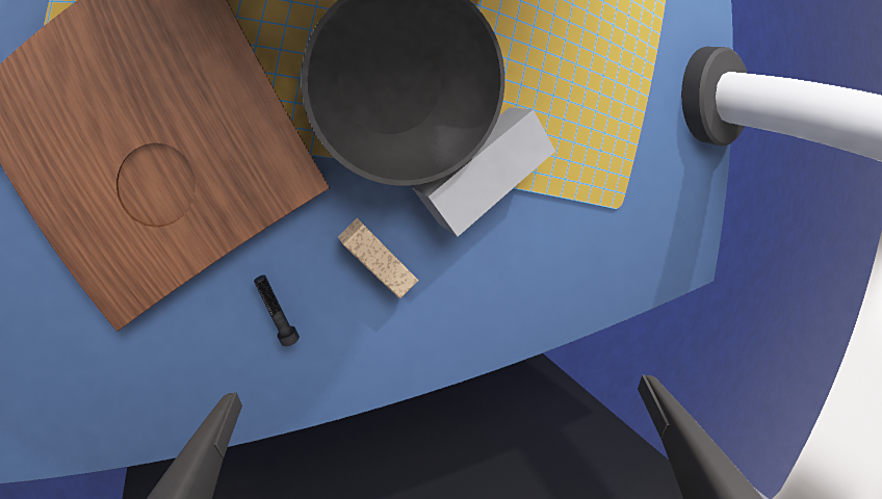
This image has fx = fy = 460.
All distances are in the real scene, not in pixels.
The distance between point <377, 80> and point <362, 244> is 9.1cm.
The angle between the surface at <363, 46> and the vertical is 90 deg.
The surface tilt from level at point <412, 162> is 56 deg.
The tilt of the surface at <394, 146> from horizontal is 34 deg.
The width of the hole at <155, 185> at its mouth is 4.3cm.
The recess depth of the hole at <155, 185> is 0.4cm.
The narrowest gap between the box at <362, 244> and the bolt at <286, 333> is 4.7cm.
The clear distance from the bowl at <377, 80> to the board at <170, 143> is 1.1cm.
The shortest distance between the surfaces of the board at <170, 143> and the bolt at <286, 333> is 2.3cm.
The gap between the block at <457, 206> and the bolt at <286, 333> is 9.8cm.
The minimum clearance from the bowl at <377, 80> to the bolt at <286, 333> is 7.9cm.
